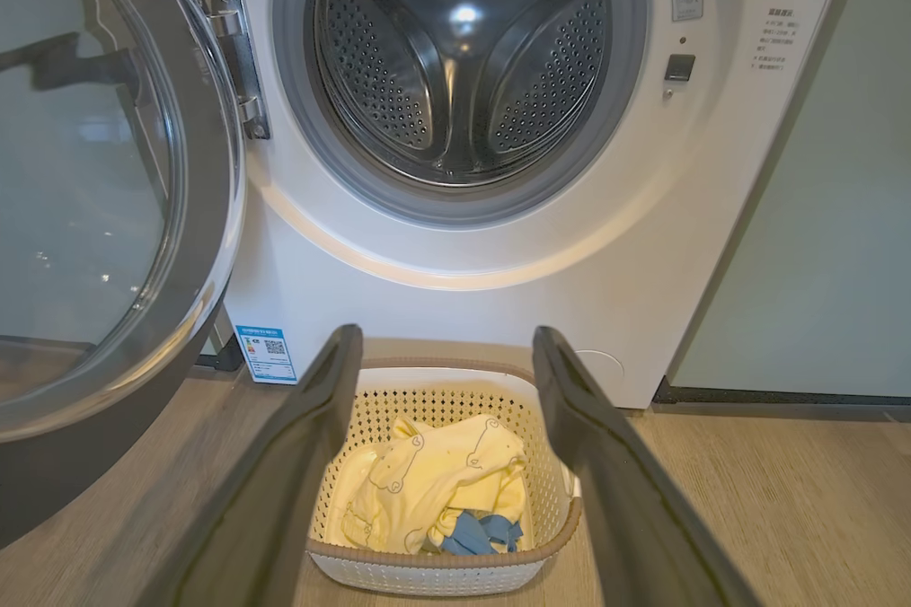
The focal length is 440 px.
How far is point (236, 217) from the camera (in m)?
0.31
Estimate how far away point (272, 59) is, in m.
0.40
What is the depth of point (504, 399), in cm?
54.4
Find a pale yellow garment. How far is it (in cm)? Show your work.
Position in the image: (446, 470)
Edge pixels: (360, 486), (523, 482)
Size in pixels = √((523 − 360)² + (486 − 482)²) = 163 px
Physical size ≈ 17.7 cm
Distance = focal length × physical size / size in pixels = 440 × 17.7 / 163 = 47.8 cm
